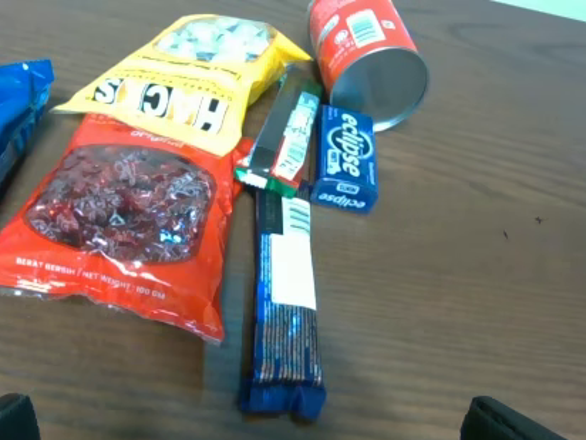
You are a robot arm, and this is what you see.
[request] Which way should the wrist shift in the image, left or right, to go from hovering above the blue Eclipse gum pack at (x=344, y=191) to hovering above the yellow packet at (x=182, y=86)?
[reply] Left.
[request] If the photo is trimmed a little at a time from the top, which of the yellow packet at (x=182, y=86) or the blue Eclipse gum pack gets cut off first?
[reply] The yellow packet.
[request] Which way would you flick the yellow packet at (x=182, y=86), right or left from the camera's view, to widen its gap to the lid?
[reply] Left.
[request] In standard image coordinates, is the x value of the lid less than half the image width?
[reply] No.
